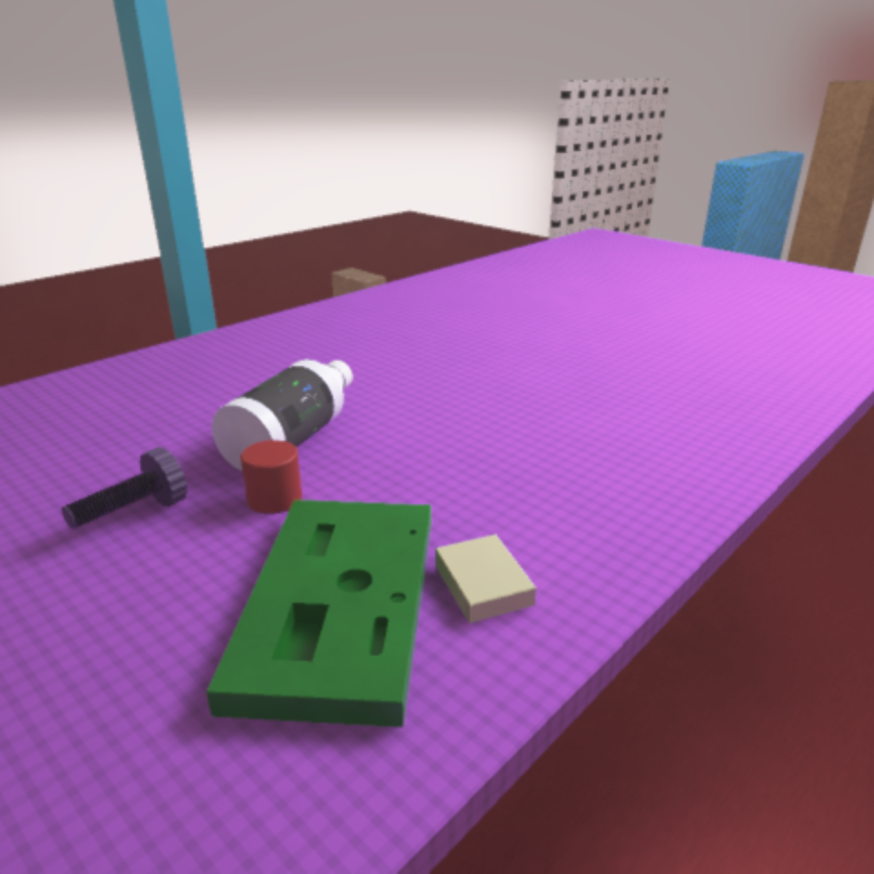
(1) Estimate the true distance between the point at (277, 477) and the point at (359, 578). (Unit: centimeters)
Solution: 12 cm
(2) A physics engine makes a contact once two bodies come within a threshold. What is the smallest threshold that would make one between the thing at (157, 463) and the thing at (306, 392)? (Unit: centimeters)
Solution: 5 cm
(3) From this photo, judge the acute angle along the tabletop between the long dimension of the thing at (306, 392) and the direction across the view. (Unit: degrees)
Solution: 66°
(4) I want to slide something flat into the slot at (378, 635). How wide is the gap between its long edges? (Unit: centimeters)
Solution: 1 cm
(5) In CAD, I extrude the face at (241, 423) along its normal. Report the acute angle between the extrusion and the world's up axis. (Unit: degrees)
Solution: 90°
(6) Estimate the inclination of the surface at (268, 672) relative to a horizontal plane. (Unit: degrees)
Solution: 0°
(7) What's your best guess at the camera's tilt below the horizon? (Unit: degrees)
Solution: 28°
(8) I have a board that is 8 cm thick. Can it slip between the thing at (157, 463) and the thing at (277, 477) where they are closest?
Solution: No
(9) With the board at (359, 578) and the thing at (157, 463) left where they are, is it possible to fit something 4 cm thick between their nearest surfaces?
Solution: Yes
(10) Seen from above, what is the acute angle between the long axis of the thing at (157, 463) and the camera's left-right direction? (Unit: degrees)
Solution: 49°
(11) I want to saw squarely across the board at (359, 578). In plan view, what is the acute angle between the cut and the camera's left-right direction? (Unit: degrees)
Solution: 4°
